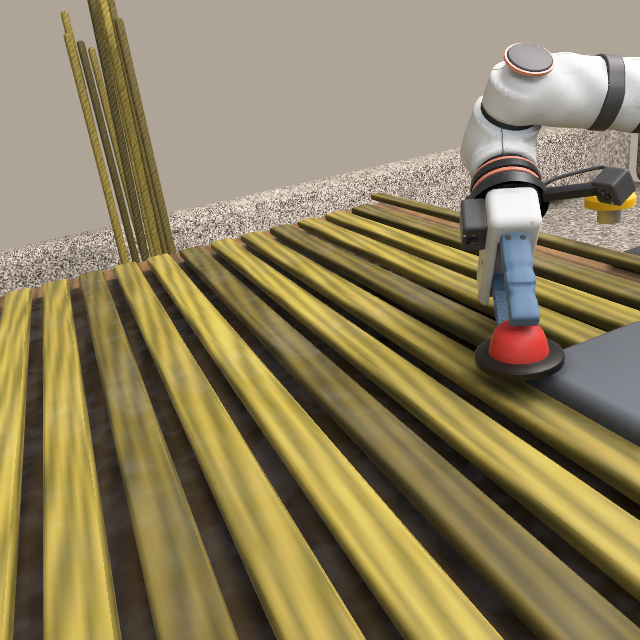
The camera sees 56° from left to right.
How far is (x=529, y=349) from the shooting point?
473mm

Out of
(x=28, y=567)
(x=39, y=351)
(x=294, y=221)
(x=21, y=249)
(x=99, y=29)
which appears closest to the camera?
(x=28, y=567)

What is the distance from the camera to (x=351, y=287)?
771 mm

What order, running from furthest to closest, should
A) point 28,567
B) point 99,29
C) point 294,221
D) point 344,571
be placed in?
point 294,221
point 99,29
point 28,567
point 344,571

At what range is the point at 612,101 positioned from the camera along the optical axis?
0.515 m

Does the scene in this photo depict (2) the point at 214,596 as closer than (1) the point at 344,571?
Yes

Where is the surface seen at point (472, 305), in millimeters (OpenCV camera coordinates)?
(176, -17, 688)

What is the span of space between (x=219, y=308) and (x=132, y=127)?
1.423 m

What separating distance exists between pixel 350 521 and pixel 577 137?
4.116 metres

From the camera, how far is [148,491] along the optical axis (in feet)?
1.438

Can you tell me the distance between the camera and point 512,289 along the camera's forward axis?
0.481 meters

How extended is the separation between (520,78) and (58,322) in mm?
642

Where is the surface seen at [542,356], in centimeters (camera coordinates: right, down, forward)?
(17.8, 2.9, 47.7)

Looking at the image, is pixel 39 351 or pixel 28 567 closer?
pixel 28 567

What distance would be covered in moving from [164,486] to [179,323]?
15.48 inches

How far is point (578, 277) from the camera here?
0.692 metres

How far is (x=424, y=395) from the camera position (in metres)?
0.505

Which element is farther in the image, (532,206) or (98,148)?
(98,148)

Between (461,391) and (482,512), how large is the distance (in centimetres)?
18.8

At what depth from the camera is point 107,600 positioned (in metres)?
0.349

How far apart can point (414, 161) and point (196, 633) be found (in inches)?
135.21

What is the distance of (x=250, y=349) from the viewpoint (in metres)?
0.643

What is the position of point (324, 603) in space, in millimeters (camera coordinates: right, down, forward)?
(2, 154, 324)
